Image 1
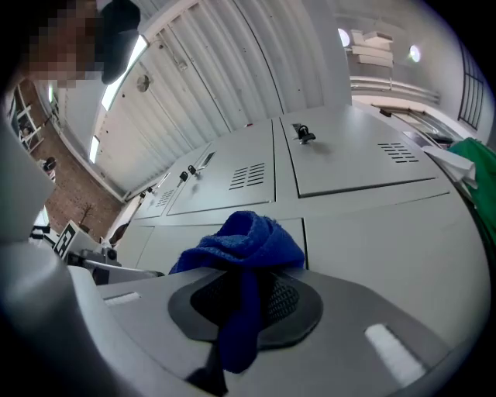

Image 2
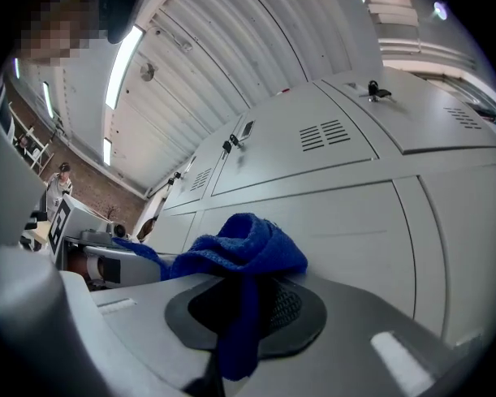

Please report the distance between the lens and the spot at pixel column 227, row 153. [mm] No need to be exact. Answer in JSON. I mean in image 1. {"value_mm": 344}
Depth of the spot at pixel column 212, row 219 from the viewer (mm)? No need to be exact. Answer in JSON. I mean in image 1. {"value_mm": 182}
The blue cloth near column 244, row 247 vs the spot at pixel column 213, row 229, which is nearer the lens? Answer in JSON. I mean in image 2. {"value": "blue cloth near column 244, row 247"}
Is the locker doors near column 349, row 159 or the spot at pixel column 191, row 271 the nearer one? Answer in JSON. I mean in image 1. {"value": "spot at pixel column 191, row 271"}
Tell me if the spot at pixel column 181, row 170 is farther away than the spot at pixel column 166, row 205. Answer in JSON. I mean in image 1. {"value": true}
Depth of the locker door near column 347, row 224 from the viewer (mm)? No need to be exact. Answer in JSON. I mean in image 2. {"value_mm": 85}
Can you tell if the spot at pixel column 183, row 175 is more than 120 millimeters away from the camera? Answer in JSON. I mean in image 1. {"value": true}
